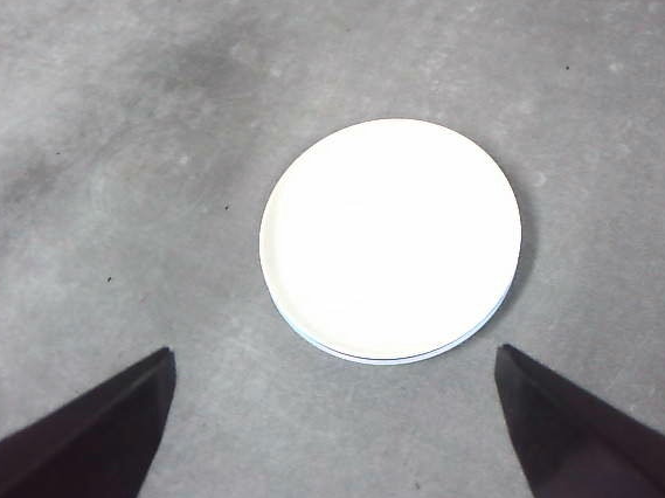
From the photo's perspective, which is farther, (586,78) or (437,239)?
(586,78)

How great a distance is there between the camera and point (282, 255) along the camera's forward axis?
438 millimetres

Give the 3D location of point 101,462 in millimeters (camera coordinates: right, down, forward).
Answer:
(-40, 37, 92)

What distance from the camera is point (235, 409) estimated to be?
402mm

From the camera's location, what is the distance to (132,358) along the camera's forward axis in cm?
43.7

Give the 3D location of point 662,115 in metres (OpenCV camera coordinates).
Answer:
(0.275, -0.112, 0.437)

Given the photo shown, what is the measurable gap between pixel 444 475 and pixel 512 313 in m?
0.124

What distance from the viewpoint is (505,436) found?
1.168 feet

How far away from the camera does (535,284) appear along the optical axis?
1.304 feet

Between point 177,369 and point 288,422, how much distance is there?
10.3 centimetres

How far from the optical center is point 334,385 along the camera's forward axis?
395 millimetres

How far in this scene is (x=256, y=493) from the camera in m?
0.372

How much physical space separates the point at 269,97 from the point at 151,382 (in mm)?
463

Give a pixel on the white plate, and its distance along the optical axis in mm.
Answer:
(390,240), 435 mm

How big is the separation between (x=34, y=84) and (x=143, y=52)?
0.136 m

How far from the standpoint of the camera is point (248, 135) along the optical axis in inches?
20.28

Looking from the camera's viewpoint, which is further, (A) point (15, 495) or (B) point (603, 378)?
(B) point (603, 378)
